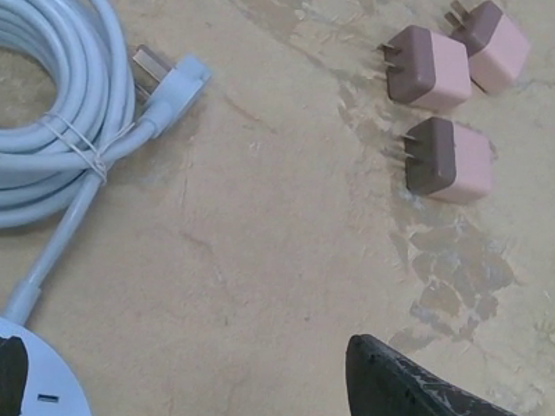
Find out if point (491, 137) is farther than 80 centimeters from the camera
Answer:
No.
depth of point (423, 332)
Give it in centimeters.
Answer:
About 34.2 centimeters.
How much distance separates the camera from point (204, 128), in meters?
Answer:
About 0.310 meters.
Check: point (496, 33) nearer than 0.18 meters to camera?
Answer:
No.
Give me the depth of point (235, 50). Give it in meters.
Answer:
About 0.334 meters.
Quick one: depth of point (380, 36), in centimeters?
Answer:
About 39.5 centimeters.
